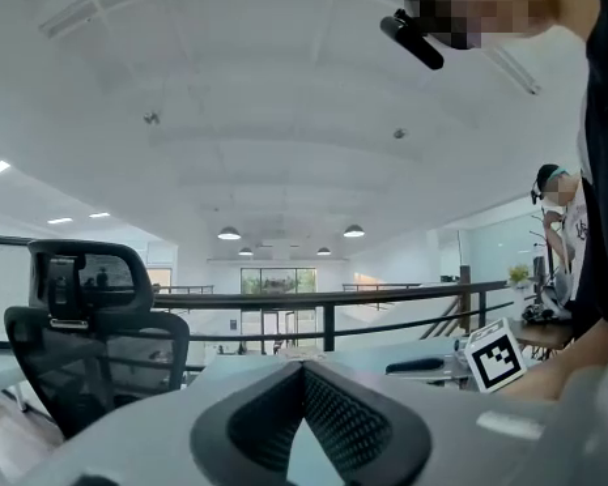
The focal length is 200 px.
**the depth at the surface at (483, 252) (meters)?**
approx. 3.93 m

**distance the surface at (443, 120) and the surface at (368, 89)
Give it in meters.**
approx. 1.53 m

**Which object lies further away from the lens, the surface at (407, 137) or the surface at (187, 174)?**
the surface at (187, 174)

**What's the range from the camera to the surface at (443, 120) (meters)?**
approx. 2.80 m

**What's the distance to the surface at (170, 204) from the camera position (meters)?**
approx. 4.24 m

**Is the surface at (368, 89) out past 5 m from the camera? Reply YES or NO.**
NO

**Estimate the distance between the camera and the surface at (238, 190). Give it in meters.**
approx. 5.03 m

